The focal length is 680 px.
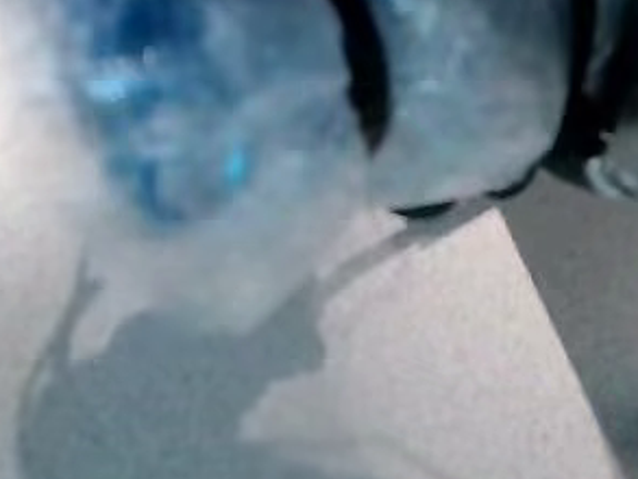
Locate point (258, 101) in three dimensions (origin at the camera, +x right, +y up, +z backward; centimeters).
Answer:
(-0.7, 1.6, -7.7)

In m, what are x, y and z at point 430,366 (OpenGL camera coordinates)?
(0.070, -0.080, -0.426)

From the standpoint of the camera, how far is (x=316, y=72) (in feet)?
0.26

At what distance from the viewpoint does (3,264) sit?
373 millimetres

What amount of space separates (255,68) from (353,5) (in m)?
0.01

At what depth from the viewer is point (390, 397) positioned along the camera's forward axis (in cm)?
41.7

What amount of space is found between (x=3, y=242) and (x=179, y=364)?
0.11 meters

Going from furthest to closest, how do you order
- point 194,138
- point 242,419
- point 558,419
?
point 558,419, point 242,419, point 194,138

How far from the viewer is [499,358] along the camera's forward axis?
1.449 feet

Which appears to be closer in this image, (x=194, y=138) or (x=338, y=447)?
(x=194, y=138)

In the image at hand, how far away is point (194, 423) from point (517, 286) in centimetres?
22.3

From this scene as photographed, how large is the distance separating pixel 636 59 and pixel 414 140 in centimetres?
3.2

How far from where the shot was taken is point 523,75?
0.09m

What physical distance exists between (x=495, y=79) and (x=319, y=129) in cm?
2.3

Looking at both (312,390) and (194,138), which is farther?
(312,390)

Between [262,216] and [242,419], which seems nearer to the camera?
[262,216]

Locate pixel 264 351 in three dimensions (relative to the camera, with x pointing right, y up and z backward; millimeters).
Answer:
(-31, -64, -400)

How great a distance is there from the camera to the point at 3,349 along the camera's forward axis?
1.204ft

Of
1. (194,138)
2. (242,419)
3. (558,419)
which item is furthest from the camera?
(558,419)

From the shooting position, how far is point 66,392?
0.37 metres

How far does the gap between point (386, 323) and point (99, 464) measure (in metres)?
0.17

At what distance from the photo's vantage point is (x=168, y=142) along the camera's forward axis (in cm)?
7.9

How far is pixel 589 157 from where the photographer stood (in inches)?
3.98
